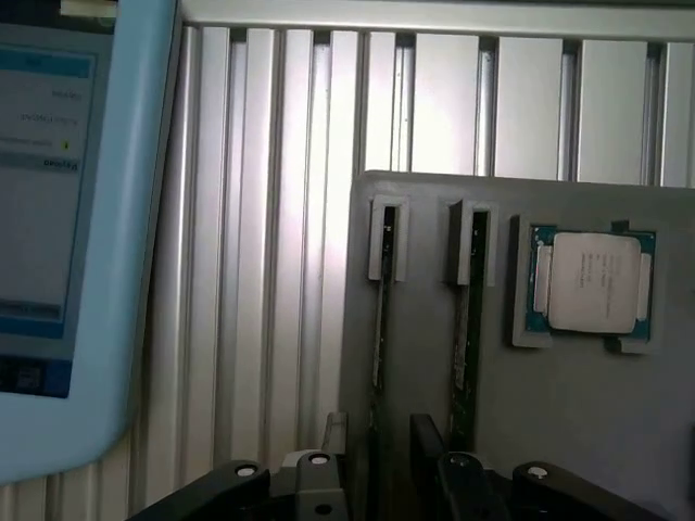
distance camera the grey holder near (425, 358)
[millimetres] 195 millimetres
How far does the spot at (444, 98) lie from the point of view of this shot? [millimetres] 203 millimetres
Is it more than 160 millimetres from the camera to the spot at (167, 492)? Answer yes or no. yes
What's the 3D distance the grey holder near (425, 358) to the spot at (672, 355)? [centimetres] 11.3 centimetres
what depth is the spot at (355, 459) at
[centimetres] 19.6 centimetres
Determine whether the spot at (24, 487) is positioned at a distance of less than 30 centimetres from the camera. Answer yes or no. yes
